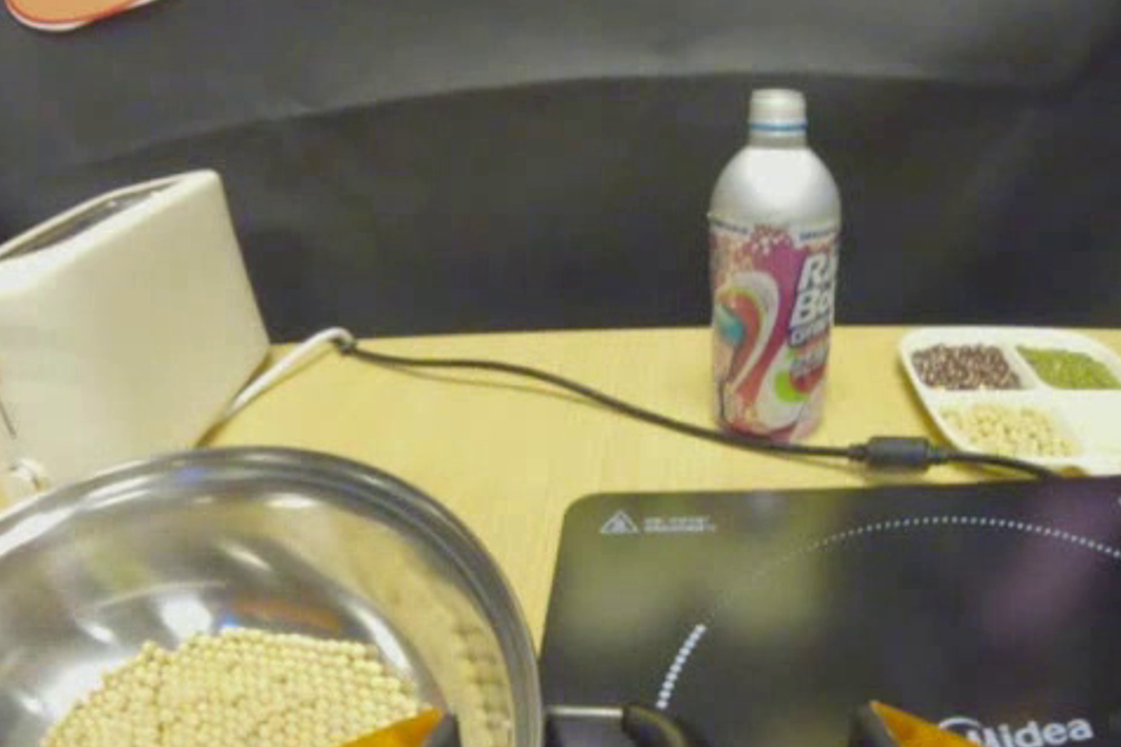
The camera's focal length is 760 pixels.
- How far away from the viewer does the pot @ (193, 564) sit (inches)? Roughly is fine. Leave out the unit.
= 10
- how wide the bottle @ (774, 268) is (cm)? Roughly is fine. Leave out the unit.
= 6
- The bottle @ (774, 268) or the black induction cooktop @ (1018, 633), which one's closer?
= black induction cooktop
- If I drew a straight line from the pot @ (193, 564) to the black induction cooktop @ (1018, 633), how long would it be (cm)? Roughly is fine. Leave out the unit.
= 30
